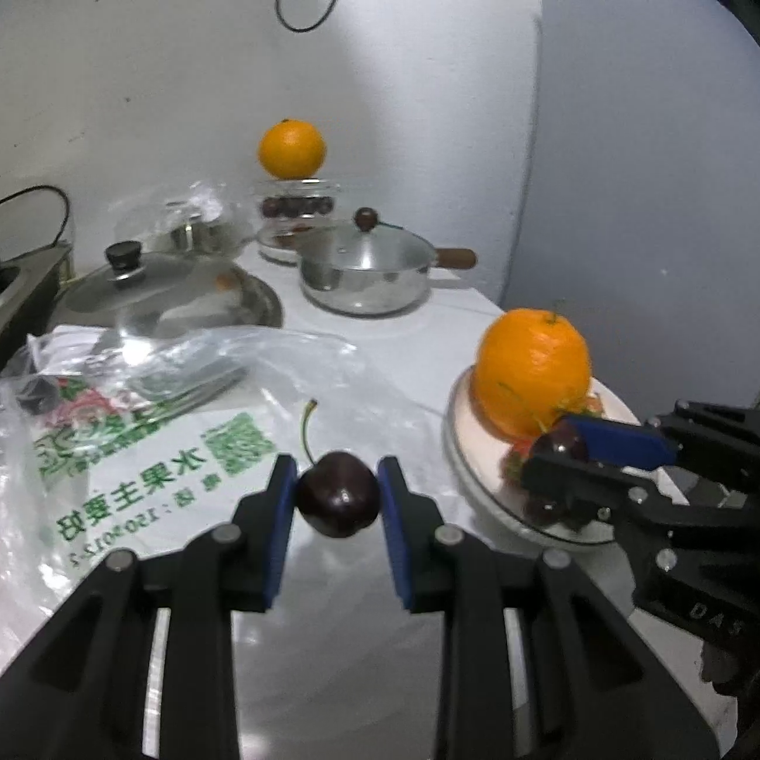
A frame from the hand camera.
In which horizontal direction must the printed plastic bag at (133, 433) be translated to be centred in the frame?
right
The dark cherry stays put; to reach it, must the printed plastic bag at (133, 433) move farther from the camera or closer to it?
closer
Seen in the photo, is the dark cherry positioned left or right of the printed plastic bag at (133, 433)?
right
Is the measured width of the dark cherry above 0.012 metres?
yes
